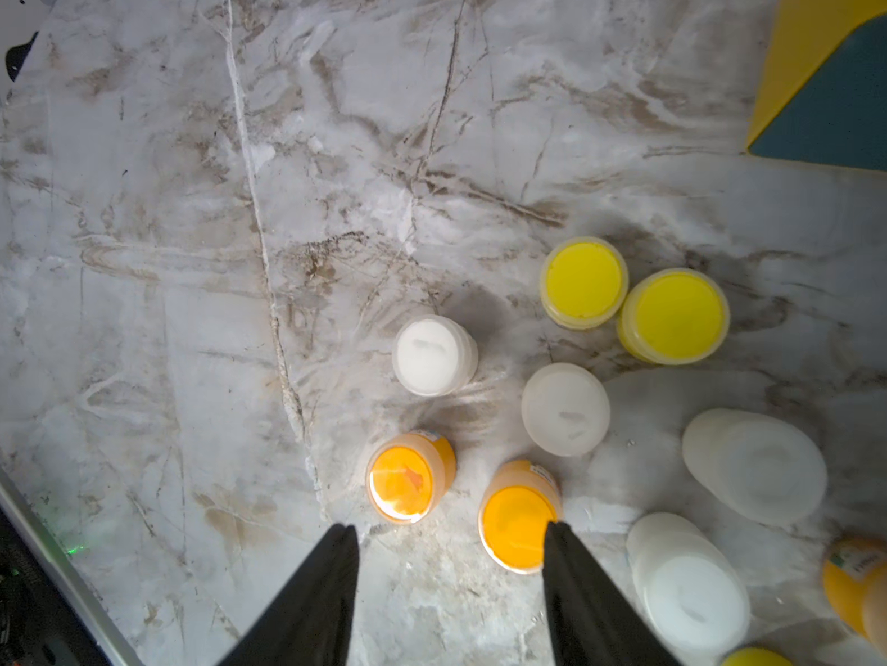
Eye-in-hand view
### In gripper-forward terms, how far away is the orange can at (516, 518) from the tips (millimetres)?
~39 millimetres

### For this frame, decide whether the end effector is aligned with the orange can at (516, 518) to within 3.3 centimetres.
nope

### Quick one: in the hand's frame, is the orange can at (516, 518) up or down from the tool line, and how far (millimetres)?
41 millimetres down

